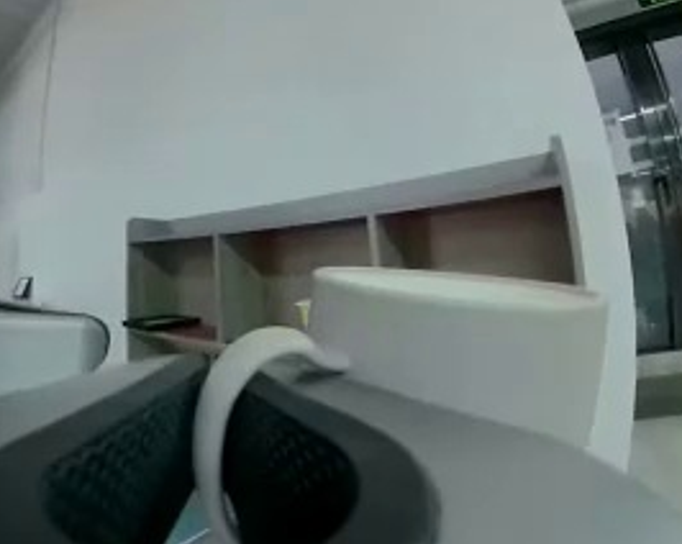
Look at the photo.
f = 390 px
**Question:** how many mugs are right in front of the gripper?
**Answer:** there's one mug in front of the gripper.

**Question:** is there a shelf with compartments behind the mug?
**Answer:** yes, there is

**Question:** camera to the spot at (380, 47) distance pls
**Answer:** Approx. 26.2 in

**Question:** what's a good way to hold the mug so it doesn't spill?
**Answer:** grip it firmly by the handle and keep it upright.

**Question:** Which is at a greater distance from the camera, the spot at (447, 165) or the spot at (183, 116)?
**Answer:** The spot at (183, 116)

**Question:** Say which is nearer to the lens: the spot at (311, 157) or the handle located at (208, 427).
**Answer:** The handle located at (208, 427)

**Question:** Say the depth of the spot at (14, 6).
**Answer:** Approx. 56.3 in

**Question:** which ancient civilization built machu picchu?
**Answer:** the inca

